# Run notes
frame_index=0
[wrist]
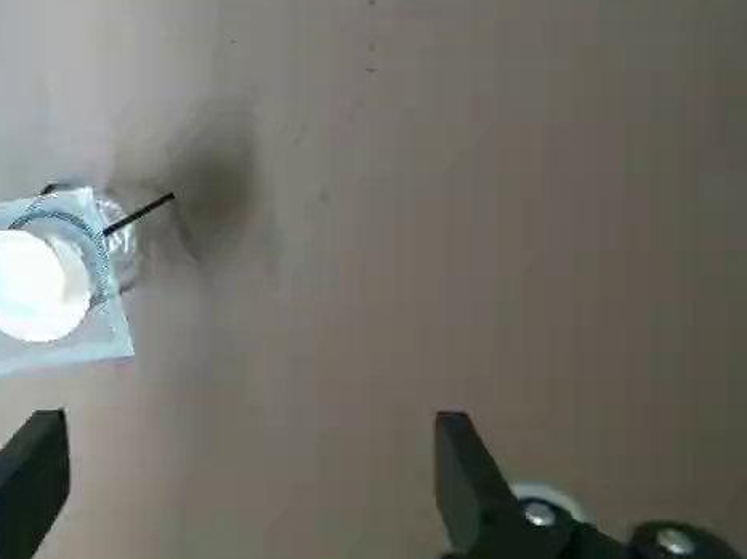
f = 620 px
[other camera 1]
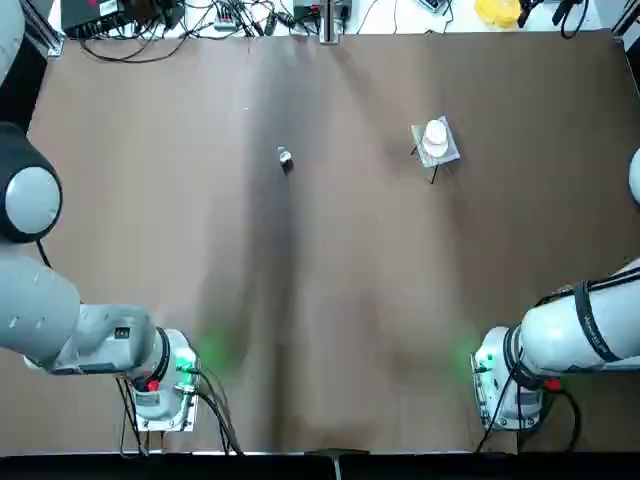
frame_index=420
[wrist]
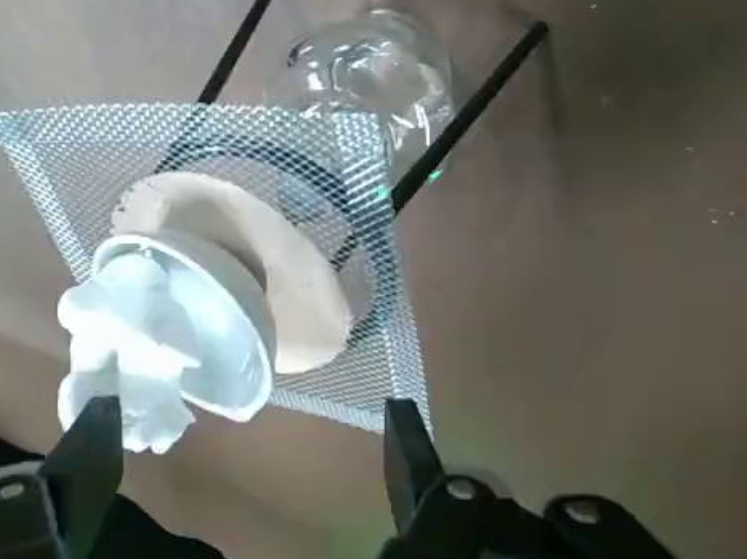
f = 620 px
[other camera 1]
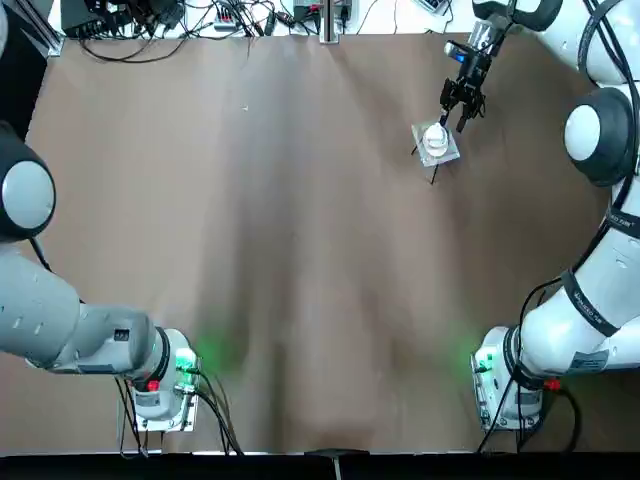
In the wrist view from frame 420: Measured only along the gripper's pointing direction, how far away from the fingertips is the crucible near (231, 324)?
0.3 inches.

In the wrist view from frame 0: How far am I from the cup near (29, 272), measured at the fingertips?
12.4 inches.

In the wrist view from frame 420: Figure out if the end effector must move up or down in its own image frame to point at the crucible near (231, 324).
Up.

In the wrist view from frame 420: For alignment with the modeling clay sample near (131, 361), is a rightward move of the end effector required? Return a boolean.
False

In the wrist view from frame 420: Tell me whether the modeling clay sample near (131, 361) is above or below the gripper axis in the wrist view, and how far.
0.6 inches up.

